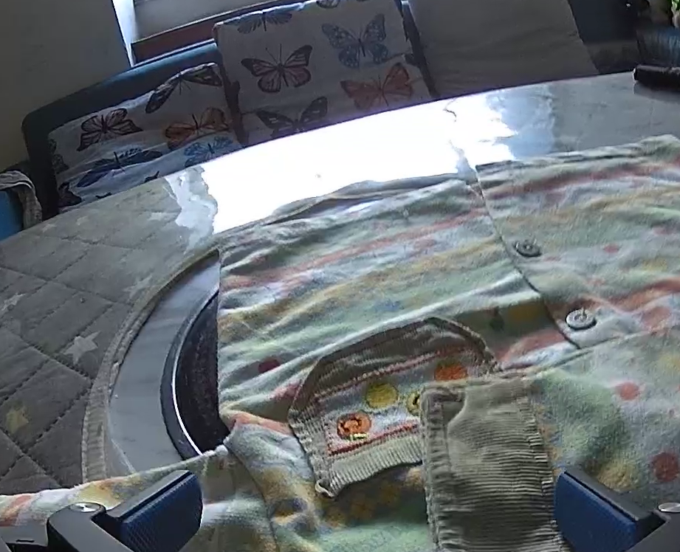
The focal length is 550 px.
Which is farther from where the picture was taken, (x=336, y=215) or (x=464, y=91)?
(x=464, y=91)

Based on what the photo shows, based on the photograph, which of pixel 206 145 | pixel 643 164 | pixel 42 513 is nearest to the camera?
pixel 42 513

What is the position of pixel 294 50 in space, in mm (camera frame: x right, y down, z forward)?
(-150, -713, 1621)

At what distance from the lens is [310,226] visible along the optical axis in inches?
13.47

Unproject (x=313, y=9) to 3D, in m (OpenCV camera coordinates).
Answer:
(-0.097, -0.852, 1.600)

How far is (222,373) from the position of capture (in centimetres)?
23.7

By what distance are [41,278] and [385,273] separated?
28.7cm

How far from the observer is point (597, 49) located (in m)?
1.805

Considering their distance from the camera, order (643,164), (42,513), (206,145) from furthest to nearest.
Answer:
(206,145) > (643,164) > (42,513)

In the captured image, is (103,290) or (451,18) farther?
(451,18)

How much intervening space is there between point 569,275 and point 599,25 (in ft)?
6.669

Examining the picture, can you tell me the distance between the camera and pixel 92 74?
1727mm

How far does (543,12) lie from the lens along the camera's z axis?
167.5 cm

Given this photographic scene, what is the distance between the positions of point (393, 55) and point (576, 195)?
1.514 metres

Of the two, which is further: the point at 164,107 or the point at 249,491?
the point at 164,107

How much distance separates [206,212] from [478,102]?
11.91 inches

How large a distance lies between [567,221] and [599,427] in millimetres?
174

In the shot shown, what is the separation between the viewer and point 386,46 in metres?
1.661

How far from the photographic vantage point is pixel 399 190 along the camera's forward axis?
0.375m

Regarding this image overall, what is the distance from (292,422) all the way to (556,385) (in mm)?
98

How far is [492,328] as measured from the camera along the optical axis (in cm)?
22.3

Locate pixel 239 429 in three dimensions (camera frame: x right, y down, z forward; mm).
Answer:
(-36, 53, 186)

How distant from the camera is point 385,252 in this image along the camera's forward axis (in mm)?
304
